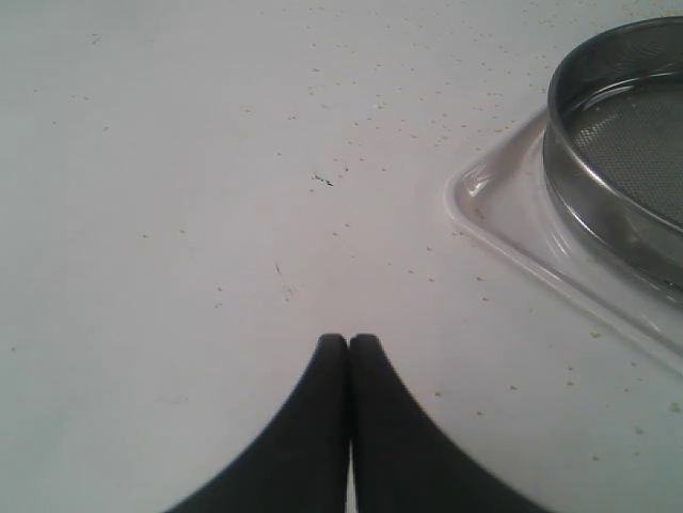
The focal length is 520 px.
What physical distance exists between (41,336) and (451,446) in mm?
235

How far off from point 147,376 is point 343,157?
0.562 ft

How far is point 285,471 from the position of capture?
0.221 feet

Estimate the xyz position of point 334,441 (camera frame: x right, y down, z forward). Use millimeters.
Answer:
(-1, 30, 76)

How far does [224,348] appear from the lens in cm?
24.2

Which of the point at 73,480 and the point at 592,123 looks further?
the point at 592,123

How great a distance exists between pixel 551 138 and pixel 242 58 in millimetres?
243

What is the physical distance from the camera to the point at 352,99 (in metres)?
0.372

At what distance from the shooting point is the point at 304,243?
28.4 cm

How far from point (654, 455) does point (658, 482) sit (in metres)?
0.010

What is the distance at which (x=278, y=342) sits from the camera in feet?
0.800

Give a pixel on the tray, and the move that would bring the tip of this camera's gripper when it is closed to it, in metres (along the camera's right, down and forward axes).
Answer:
(502,214), offset (0.089, -0.042, 0.174)

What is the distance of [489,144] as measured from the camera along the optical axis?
0.334m

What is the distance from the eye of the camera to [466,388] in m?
0.227

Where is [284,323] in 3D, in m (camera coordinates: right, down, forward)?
(-0.026, 0.043, 0.251)

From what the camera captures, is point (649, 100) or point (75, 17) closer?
point (649, 100)

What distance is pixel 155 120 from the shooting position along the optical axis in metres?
0.363

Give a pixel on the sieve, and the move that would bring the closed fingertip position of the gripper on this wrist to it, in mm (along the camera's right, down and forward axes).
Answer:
[608,160], offset (156, -74, 191)

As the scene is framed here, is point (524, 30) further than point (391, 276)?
Yes
